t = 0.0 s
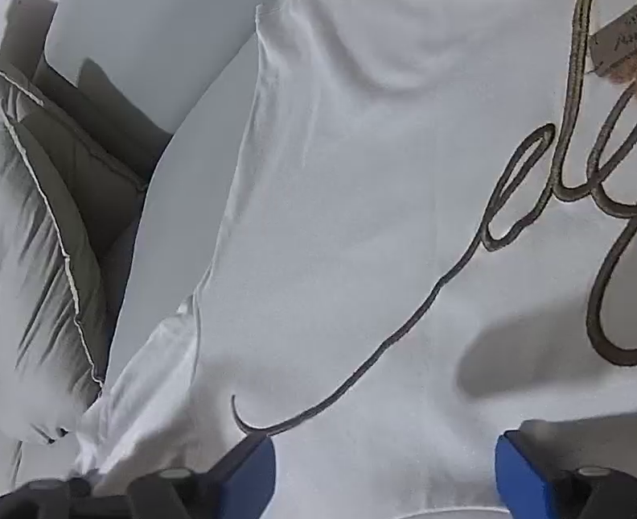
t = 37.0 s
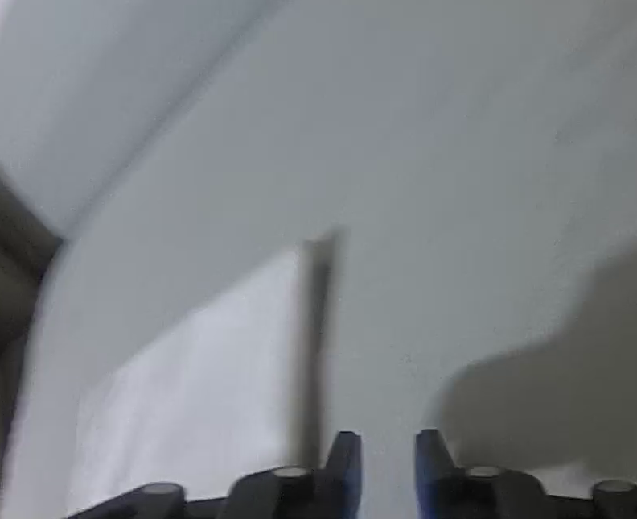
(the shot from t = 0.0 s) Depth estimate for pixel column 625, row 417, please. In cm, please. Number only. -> 12.5
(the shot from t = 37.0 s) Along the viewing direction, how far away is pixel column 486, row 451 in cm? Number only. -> 15.9
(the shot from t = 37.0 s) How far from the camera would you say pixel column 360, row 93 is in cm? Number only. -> 33.2
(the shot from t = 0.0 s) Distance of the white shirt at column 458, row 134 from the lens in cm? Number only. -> 23.7
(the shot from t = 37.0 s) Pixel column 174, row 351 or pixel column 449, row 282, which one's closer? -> pixel column 449, row 282
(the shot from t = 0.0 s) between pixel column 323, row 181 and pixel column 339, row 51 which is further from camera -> pixel column 339, row 51
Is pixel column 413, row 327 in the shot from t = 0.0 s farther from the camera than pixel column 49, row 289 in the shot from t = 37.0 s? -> no
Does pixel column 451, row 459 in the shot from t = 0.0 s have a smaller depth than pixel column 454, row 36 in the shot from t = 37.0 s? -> yes
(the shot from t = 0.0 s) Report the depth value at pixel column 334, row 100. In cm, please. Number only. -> 36.4
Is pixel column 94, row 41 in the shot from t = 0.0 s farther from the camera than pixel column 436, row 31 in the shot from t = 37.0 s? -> yes
